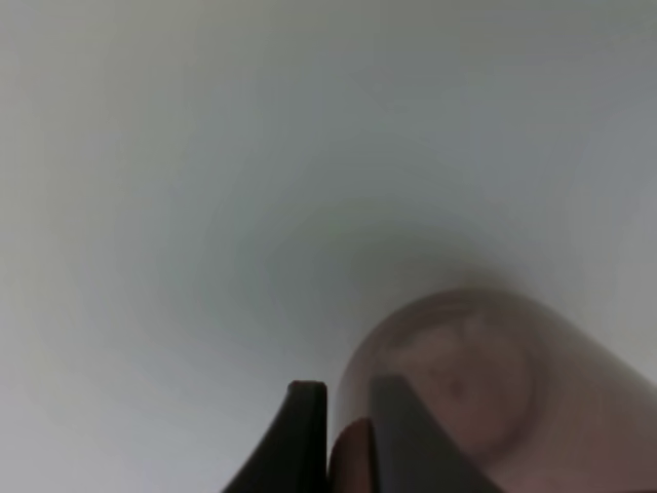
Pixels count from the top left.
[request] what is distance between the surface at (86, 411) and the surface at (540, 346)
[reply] Roughly 120 millimeters
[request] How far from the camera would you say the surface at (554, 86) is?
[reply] Roughly 152 millimeters
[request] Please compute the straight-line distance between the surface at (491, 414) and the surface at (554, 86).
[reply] Roughly 87 millimeters
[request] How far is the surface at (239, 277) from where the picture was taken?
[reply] Roughly 158 millimeters
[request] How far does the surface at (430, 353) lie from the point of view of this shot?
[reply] Roughly 166 millimeters
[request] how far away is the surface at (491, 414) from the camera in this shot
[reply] Roughly 171 millimeters
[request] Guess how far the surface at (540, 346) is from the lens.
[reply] Roughly 168 millimeters
